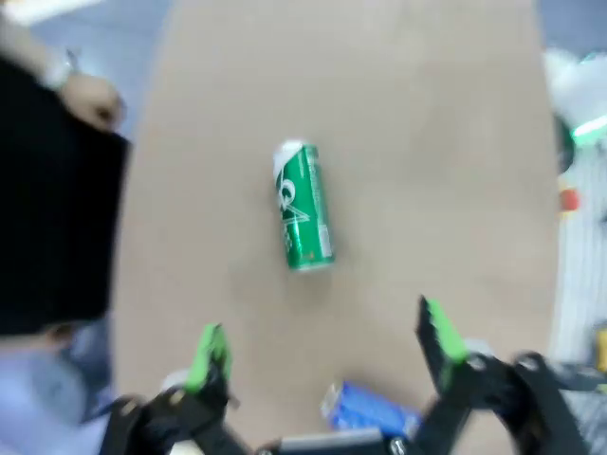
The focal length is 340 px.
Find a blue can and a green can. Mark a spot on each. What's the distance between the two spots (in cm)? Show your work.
Blue can: at (365, 412), depth ≈ 33.5 cm
Green can: at (303, 205), depth ≈ 34.6 cm
Difference across the image ≈ 23.4 cm
Depth difference = 34.6 − 33.5 = 1.1 cm
Distance = √(difference across the image² + depth difference²) = √(23.4² + 1.1²) = 23.4 cm
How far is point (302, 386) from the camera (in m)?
0.38
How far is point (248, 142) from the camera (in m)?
0.41
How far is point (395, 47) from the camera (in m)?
0.41
